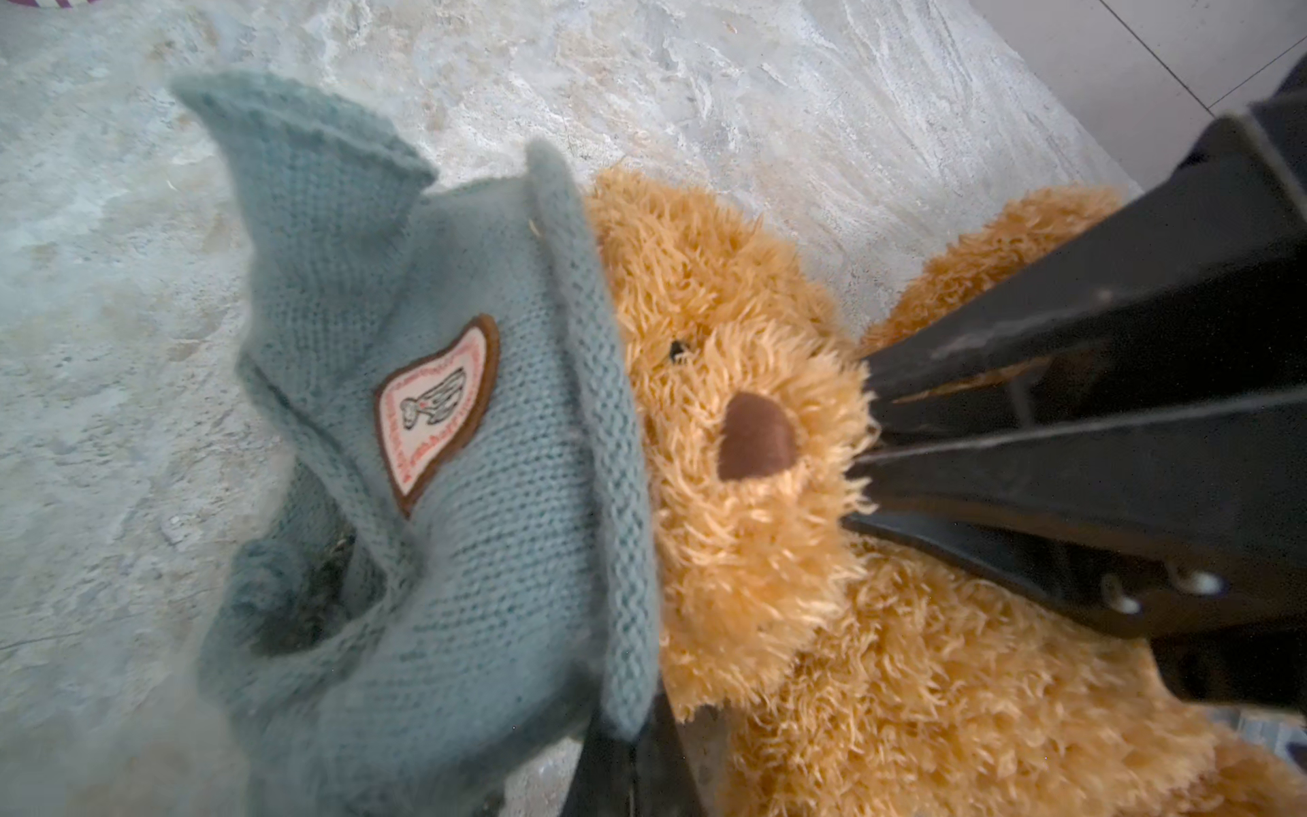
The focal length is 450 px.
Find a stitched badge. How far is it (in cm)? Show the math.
Pixel: (433, 398)
Edges: (386, 460), (495, 325)
Apparent span = √((495 - 386)² + (460 - 325)²) = 174 px
True span ≈ 3.4 cm
Depth = focal length · true span / apparent span = 450 · 3.4 / 174 = 8.8 cm
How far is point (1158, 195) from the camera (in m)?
0.07
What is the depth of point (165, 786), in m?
0.11
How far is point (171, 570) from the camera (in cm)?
12.5
